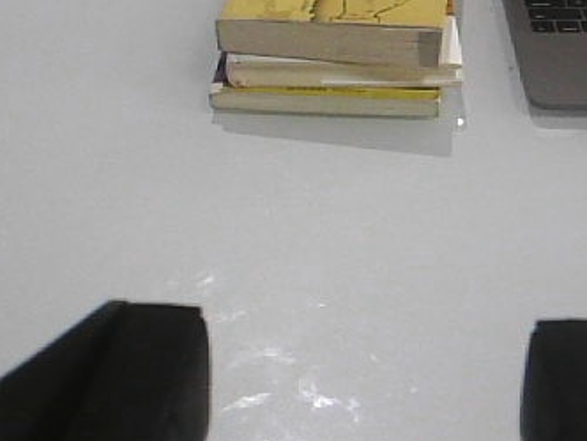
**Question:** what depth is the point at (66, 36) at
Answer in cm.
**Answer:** 66.0 centimetres

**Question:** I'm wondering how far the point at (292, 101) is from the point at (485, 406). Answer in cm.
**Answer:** 25.2 centimetres

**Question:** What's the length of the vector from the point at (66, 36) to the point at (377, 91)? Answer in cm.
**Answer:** 24.7 centimetres

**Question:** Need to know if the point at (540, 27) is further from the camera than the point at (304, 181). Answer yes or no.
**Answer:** Yes

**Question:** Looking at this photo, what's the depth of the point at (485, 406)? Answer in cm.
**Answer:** 40.7 centimetres

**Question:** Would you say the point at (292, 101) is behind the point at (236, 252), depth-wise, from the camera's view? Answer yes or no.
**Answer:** Yes

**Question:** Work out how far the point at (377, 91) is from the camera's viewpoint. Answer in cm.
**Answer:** 56.9 centimetres

